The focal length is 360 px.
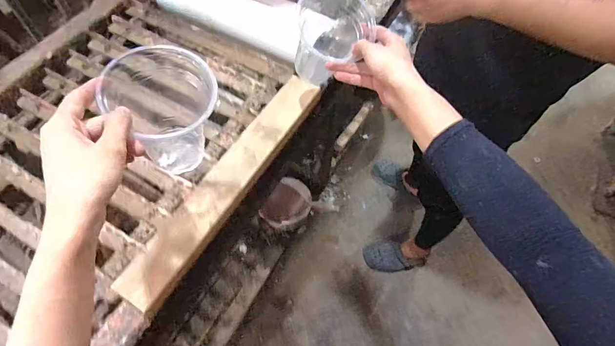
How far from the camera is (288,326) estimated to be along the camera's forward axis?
1.39 metres

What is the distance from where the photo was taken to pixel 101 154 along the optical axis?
0.30 metres

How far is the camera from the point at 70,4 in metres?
1.97

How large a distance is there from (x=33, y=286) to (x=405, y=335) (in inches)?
54.03

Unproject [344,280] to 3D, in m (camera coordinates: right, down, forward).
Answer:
(0.152, 0.443, 1.487)

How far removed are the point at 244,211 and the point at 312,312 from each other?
489 millimetres

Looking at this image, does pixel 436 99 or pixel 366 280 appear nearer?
pixel 436 99

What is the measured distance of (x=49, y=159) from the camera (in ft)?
0.99

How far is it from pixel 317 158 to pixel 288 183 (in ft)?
0.49

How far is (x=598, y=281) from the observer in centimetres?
28.1

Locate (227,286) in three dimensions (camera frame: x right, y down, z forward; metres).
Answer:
(-0.326, 0.460, 1.460)

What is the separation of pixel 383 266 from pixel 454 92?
84.9 cm

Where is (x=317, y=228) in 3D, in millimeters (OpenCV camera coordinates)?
(45, 238, 1547)

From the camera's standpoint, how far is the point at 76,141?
30.9 centimetres

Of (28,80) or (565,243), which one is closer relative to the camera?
(565,243)

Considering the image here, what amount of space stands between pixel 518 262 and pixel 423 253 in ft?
3.88

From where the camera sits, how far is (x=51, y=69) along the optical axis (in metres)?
0.80

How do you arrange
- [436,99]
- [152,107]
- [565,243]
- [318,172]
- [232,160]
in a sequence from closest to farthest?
[565,243] < [436,99] < [232,160] < [152,107] < [318,172]

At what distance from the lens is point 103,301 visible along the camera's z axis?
0.58 m

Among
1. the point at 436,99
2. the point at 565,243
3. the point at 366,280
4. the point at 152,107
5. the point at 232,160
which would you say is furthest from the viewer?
the point at 366,280

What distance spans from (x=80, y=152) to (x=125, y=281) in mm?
291

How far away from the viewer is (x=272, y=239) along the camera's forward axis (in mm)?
1517

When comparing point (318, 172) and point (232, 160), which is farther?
point (318, 172)
